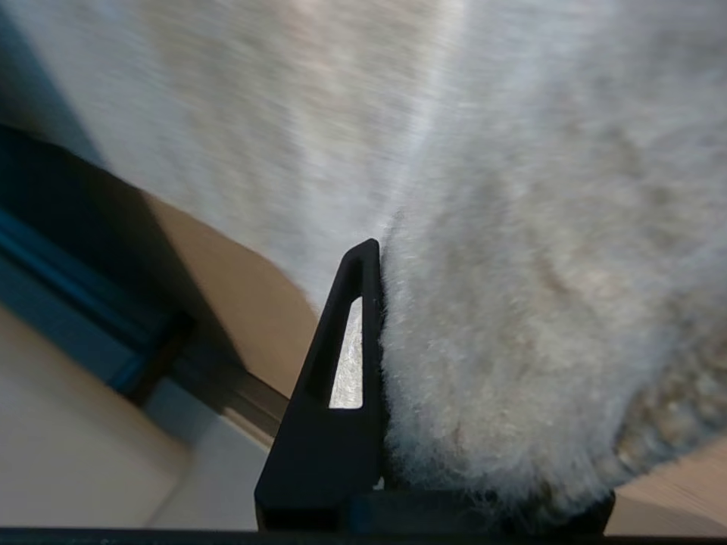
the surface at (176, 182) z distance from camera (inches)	12.2
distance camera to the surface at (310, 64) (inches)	6.6
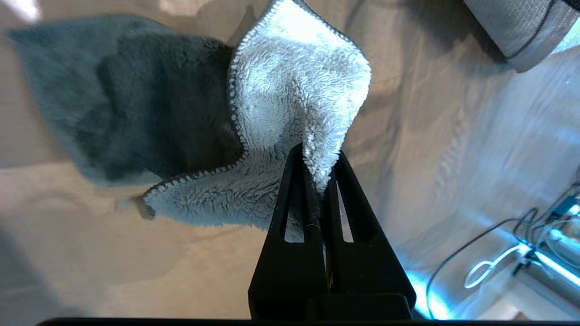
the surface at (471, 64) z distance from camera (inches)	15.4
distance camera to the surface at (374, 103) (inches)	13.0
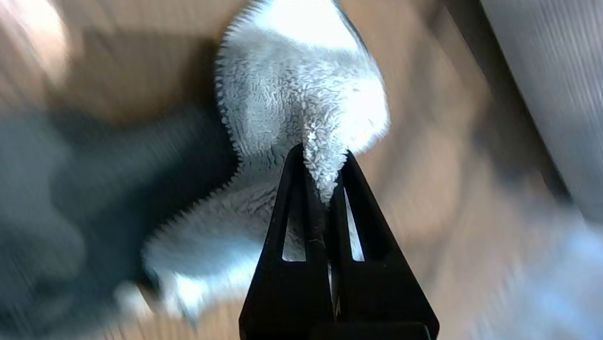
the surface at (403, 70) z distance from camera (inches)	7.6
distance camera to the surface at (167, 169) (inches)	6.1
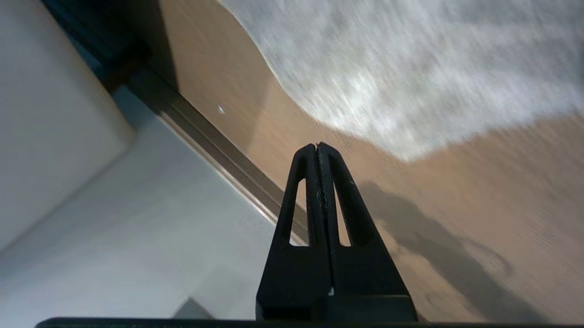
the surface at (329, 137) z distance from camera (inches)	15.1
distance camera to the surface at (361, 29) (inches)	8.5
